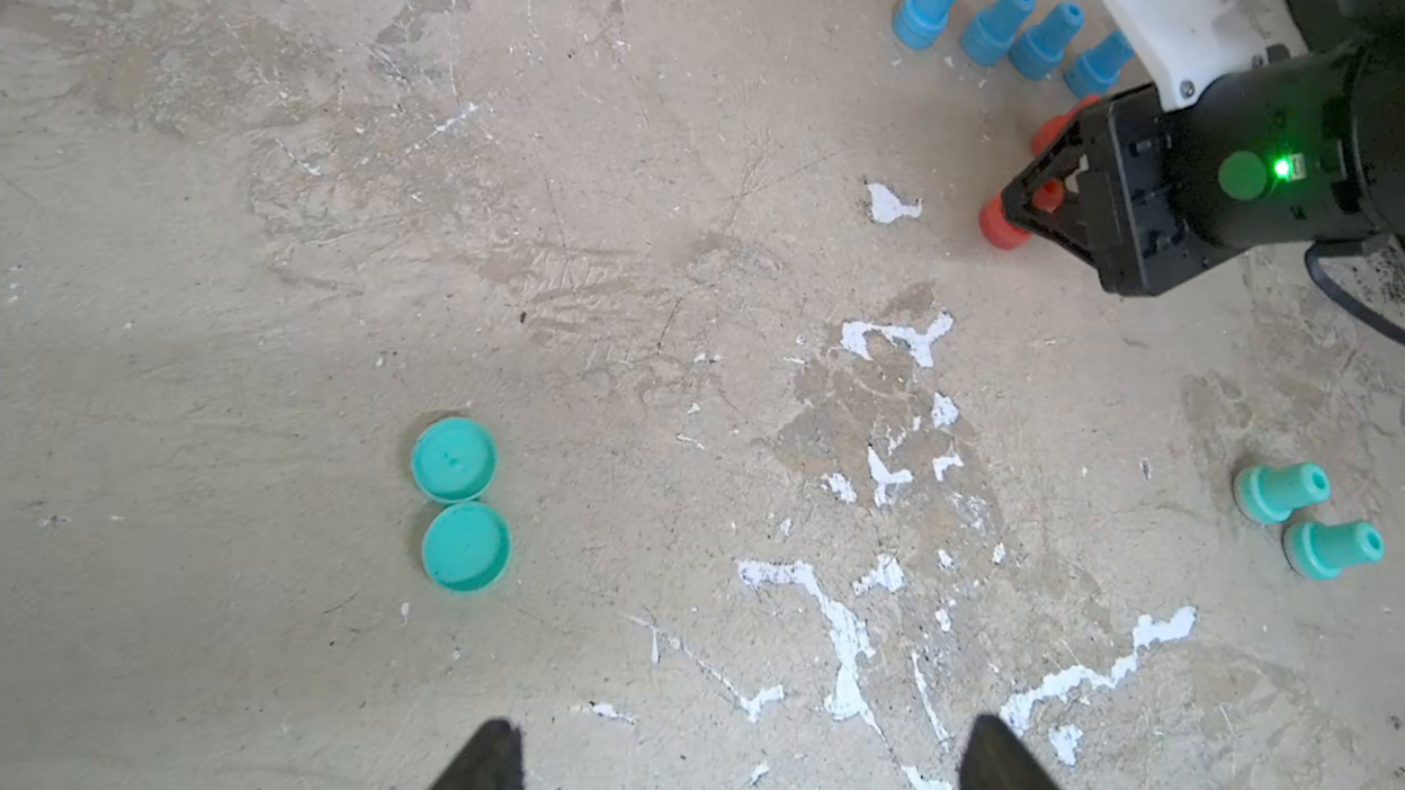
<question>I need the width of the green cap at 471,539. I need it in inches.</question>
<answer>1.0 inches.</answer>
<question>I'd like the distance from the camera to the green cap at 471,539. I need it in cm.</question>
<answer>24.0 centimeters.</answer>
